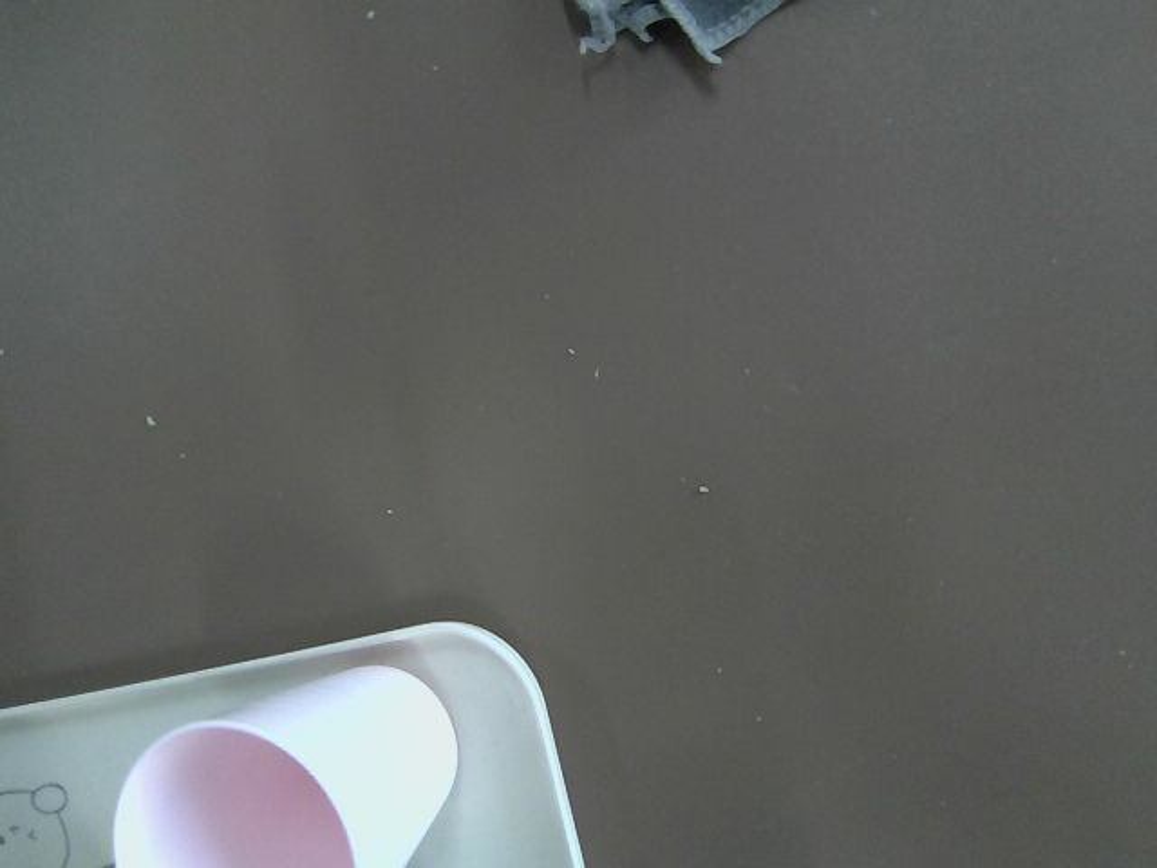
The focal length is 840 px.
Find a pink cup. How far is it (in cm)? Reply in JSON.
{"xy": [331, 773], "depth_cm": 22.2}
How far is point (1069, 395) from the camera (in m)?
0.235
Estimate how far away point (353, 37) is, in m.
0.293
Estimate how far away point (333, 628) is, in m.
0.303
